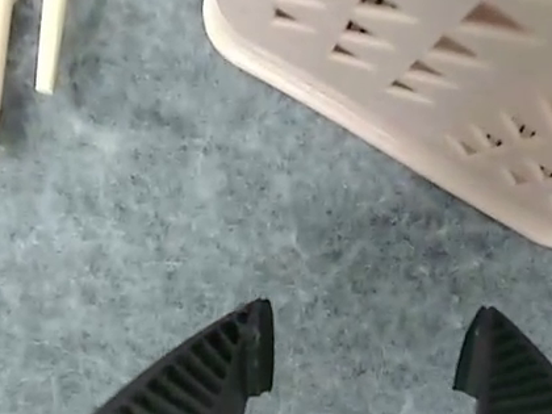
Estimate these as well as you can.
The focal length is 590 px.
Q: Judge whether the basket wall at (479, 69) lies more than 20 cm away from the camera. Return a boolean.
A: False
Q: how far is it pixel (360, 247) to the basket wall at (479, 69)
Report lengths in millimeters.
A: 83 mm or so.
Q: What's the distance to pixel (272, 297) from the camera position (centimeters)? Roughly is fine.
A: That's 18 cm.
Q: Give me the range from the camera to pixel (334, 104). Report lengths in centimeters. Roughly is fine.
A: Roughly 18 cm.
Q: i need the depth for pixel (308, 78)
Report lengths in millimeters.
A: 173 mm from the camera.
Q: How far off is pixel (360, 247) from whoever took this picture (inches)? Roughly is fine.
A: Around 7 in.
